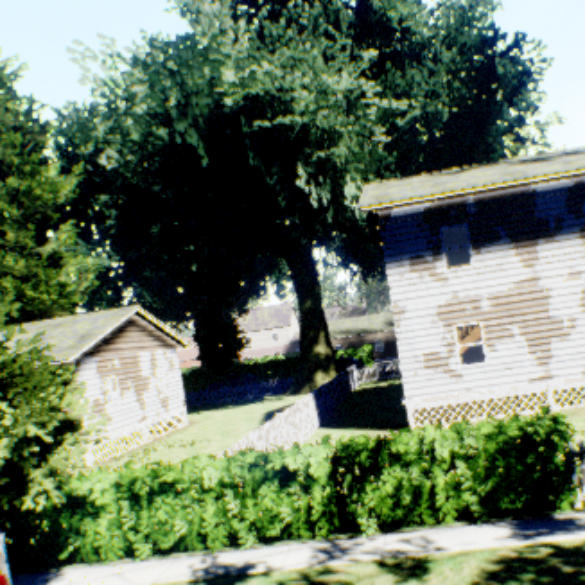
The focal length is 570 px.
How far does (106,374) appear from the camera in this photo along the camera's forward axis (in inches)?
1039

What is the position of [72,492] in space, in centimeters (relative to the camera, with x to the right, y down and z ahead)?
(-431, 403, 1161)

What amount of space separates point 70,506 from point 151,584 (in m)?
2.76

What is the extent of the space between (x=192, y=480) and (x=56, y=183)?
26.6 m

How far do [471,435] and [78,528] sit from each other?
7.90 meters

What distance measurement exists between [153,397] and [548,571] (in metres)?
25.2

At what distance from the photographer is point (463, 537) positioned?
918cm

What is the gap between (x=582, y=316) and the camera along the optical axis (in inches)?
754

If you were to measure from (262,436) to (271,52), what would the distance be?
100 ft

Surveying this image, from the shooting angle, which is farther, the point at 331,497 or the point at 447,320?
the point at 447,320

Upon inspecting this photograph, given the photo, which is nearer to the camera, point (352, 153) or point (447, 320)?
point (447, 320)

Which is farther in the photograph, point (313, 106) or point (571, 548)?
point (313, 106)

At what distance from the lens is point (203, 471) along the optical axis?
428 inches

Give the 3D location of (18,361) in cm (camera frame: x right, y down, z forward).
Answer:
(-441, 119, 989)

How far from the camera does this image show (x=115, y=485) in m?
11.6

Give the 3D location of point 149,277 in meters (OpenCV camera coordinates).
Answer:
(-16.02, -1.38, 69.04)

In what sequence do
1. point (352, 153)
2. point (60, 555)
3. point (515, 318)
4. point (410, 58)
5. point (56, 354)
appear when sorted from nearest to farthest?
point (60, 555) < point (515, 318) < point (56, 354) < point (352, 153) < point (410, 58)

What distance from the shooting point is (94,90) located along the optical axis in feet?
136

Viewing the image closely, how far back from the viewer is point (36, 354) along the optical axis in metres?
10.0

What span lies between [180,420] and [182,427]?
54cm

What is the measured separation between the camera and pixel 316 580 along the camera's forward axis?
8557mm

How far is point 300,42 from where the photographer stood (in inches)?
1411

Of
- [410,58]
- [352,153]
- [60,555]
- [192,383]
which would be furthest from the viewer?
[192,383]
